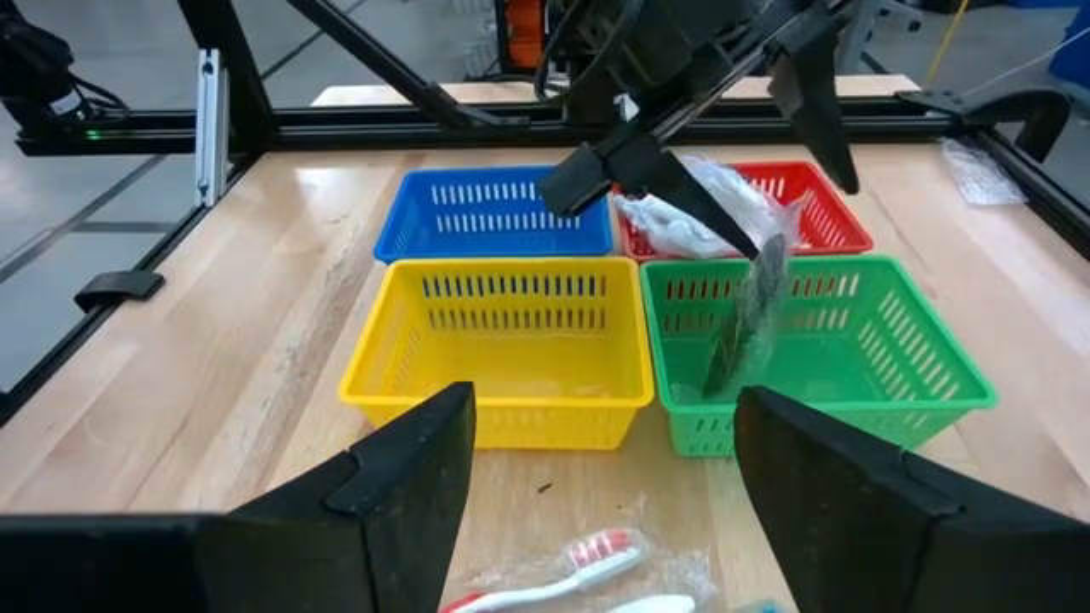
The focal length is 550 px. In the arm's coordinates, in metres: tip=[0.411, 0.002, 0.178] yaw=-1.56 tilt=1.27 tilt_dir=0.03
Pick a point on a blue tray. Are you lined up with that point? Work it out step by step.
Blue tray: at (467, 211)
Going straight down, the gripper lands: below the image
Offset right in the image ≈ -0.083 m
Offset up in the image ≈ 0.322 m
Image right, in the arm's axes = (cos(yaw), sin(yaw)) = (cos(-1.56), sin(-1.56)) = (0.011, -1.000)
Image up, in the arm's axes = (-sin(yaw), cos(yaw)) = (1.000, 0.011)
Move = offset right × image right + offset up × image up = -0.083 × (0.011, -1.000) + 0.322 × (1.000, 0.011) = (0.321, 0.087) m
Goal = tip + move = (0.411, 0.002) + (0.321, 0.087) = (0.732, 0.089) m
Length of the move = √(0.321² + 0.087²) = 0.333 m
Lined up (within 0.02 m)? 0.333 ≥ 0.02, so no
